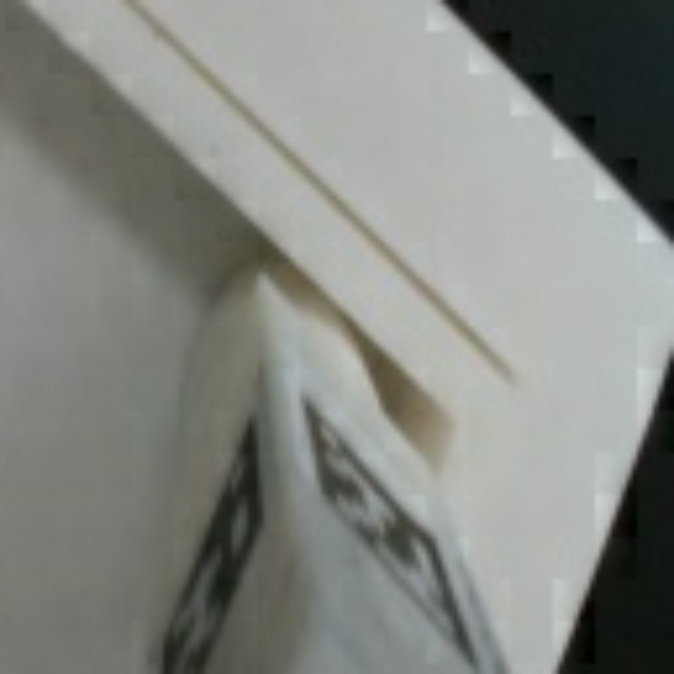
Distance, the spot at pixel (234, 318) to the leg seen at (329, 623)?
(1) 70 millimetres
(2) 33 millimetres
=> 1
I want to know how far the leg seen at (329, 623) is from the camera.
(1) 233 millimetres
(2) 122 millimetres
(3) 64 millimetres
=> 3
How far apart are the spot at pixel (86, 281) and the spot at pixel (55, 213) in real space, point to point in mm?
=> 9 millimetres.
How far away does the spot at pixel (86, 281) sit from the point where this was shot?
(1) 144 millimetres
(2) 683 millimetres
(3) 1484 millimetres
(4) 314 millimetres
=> 1
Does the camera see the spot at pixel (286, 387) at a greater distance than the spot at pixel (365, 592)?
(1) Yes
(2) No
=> 1
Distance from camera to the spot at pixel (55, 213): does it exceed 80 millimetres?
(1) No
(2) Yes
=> 2
